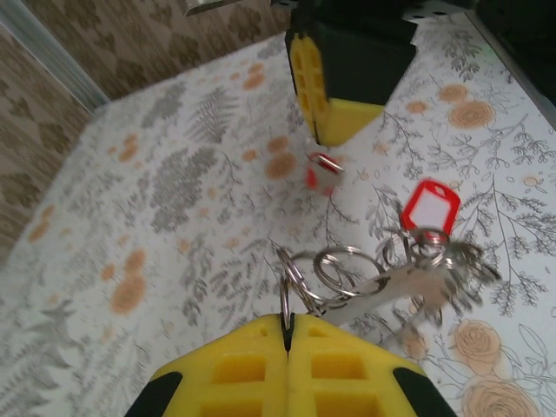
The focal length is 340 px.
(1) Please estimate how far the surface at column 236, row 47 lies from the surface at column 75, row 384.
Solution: Straight line: 629 millimeters.
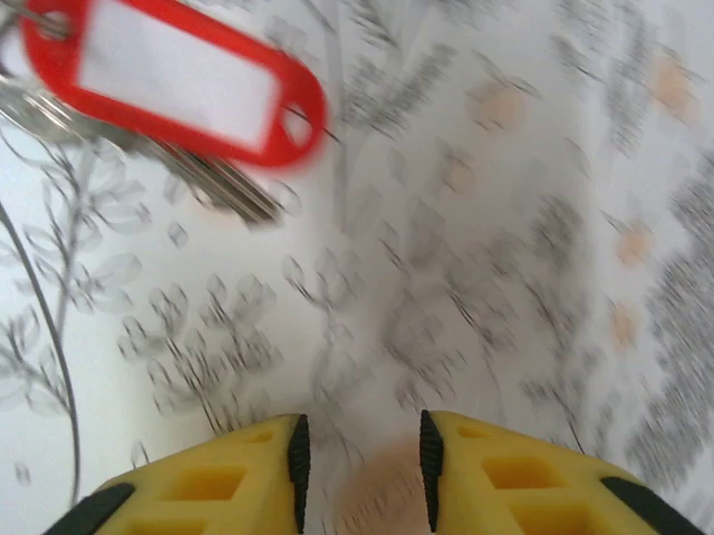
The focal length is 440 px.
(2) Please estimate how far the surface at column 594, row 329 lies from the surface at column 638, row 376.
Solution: Straight line: 36 millimeters.
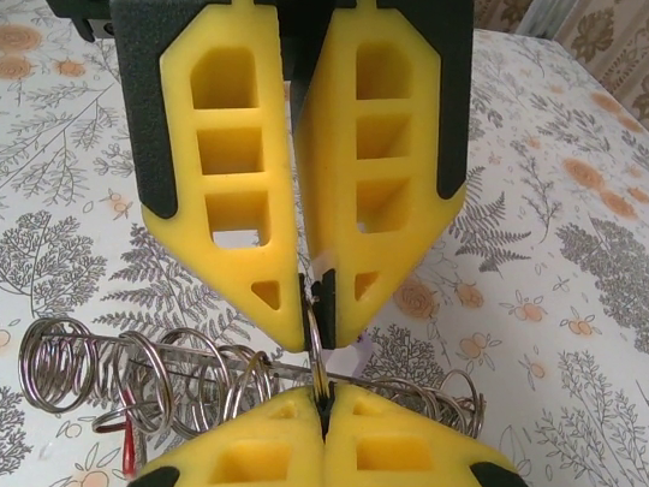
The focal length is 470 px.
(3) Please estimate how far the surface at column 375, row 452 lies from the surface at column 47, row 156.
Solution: Straight line: 292 millimeters.
